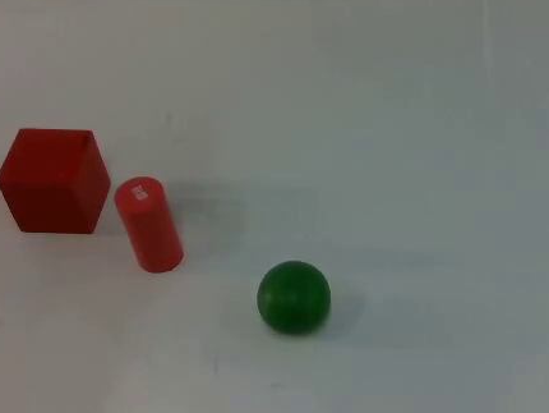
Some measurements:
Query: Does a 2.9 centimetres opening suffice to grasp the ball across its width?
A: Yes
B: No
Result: B
